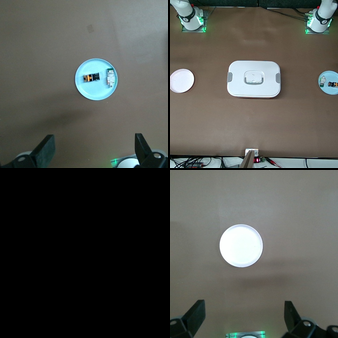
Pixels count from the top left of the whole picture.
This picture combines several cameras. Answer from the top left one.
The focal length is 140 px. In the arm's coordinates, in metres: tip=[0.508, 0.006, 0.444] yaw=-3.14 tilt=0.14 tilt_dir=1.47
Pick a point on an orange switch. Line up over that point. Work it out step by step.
Orange switch: pixel (91, 77)
Where the gripper would land: (103, 76)
Offset right in the image ≈ -0.050 m
Offset up in the image ≈ -0.001 m
Image right, in the arm's axes = (cos(yaw), sin(yaw)) = (cos(-3.14), sin(-3.14)) = (-1.000, -0.002)
Image up, in the arm's axes = (-sin(yaw), cos(yaw)) = (0.002, -1.000)
Move = offset right × image right + offset up × image up = -0.050 × (-1.000, -0.002) + (-0.001) × (0.002, -1.000) = (0.050, 0.001) m
Target = tip + move = (0.508, 0.006) + (0.050, 0.001) = (0.558, 0.007) m
Length of the move = √(0.050² + 0.001²) = 0.050 m
Lined up to begin with (within 0.02 m)? 0.050 ≥ 0.02, so no
